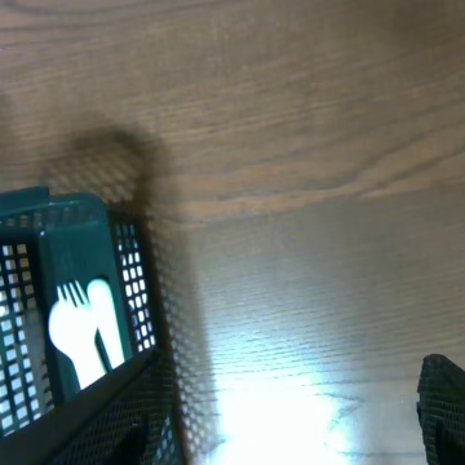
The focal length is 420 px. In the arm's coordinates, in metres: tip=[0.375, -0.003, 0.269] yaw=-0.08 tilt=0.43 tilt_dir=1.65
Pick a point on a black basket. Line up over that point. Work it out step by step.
Black basket: pixel (39, 240)
Spot straight below the gripper: (316, 270)
Offset right in the image ≈ -0.257 m
Offset up in the image ≈ 0.024 m
Image right, in the arm's axes = (cos(yaw), sin(yaw)) = (cos(-0.08), sin(-0.08)) = (0.997, -0.080)
Image up, in the arm's axes = (-sin(yaw), cos(yaw)) = (0.080, 0.997)
Move = offset right * image right + offset up * image up = -0.257 * (0.997, -0.080) + 0.024 * (0.080, 0.997) = (-0.254, 0.044) m
Target = tip + move = (0.375, -0.003) + (-0.254, 0.044) = (0.121, 0.041) m
Length of the move = sqrt((-0.254)^2 + 0.044^2) = 0.258 m
Lined up already (within 0.02 m)? 0.258 >= 0.02, so no
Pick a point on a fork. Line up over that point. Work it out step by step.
Fork: pixel (72, 328)
Spot straight below the gripper: (316, 270)
Offset right in the image ≈ -0.222 m
Offset up in the image ≈ -0.056 m
Image right, in the arm's axes = (cos(yaw), sin(yaw)) = (cos(-0.08), sin(-0.08)) = (0.997, -0.080)
Image up, in the arm's axes = (-sin(yaw), cos(yaw)) = (0.080, 0.997)
Move = offset right * image right + offset up * image up = -0.222 * (0.997, -0.080) + (-0.056) * (0.080, 0.997) = (-0.226, -0.038) m
Target = tip + move = (0.375, -0.003) + (-0.226, -0.038) = (0.149, -0.041) m
Length of the move = sqrt((-0.226)^2 + (-0.038)^2) = 0.229 m
Lined up already (within 0.02 m)? 0.229 >= 0.02, so no
